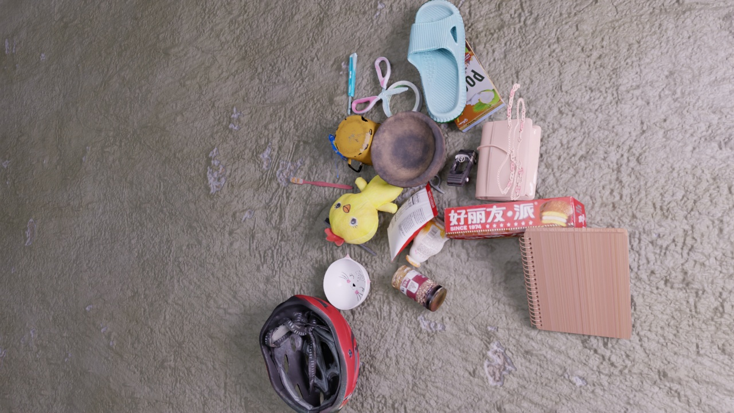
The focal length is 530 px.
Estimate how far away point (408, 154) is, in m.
1.085
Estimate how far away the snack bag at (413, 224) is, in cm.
110.6
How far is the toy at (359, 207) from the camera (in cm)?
117.9
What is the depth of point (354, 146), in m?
1.146
